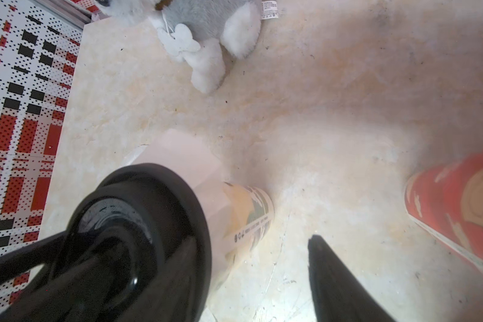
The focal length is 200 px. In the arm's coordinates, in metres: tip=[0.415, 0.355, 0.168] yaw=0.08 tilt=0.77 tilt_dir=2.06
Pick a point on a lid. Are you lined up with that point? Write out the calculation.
Lid: pixel (146, 212)
Going straight down, the gripper lands at: (300, 216)
Error right in the image ~ -0.038 m
Error up in the image ~ 0.018 m
Image right, in the arm's axes = (cos(yaw), sin(yaw)) = (cos(0.08), sin(0.08)) = (0.997, 0.080)
Image up, in the arm's axes = (-sin(yaw), cos(yaw)) = (-0.080, 0.997)
Move = error right * image right + error up * image up = -0.038 * (0.997, 0.080) + 0.018 * (-0.080, 0.997) = (-0.039, 0.015) m
Goal = tip + move = (0.415, 0.355) + (-0.039, 0.015) = (0.376, 0.370) m
Length of the move = sqrt((-0.039)**2 + 0.015**2) = 0.042 m
Lined up (within 0.02 m)? 0.042 >= 0.02, so no
